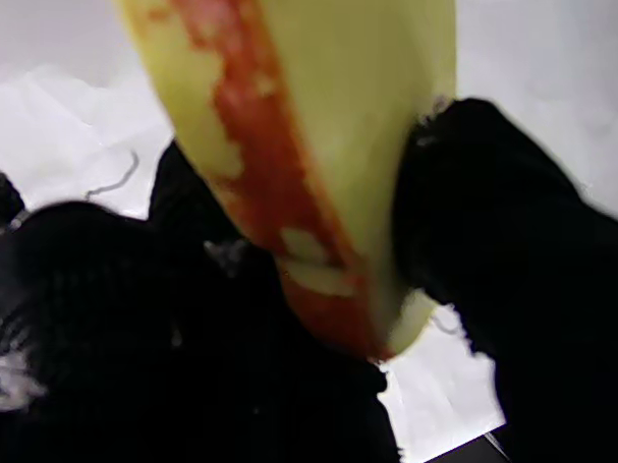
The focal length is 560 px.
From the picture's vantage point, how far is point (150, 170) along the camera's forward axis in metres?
0.599

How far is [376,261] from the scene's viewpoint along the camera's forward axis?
7.7cm

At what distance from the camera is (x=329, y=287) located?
0.077 metres

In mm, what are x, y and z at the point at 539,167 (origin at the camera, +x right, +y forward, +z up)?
(29, 79, 8)

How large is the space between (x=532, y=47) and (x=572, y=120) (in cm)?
11.1

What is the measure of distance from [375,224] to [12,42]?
598 mm

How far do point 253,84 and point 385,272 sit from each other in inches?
1.41

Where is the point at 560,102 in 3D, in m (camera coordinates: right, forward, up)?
(0.303, 0.767, 0.161)

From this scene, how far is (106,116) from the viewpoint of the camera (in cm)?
57.4

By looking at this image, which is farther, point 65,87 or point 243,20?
point 65,87

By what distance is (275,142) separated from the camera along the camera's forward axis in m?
0.061

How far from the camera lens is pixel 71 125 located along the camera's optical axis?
22.26 inches

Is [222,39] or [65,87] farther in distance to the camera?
[65,87]

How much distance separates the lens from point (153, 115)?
1.937ft

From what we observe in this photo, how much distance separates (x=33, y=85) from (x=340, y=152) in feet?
1.915

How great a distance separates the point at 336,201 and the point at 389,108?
19 millimetres

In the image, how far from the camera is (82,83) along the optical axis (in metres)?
0.561

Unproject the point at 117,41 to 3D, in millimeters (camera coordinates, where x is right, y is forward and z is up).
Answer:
(-203, 565, 205)

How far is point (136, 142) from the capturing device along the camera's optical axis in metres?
0.590

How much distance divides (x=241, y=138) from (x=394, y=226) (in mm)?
30
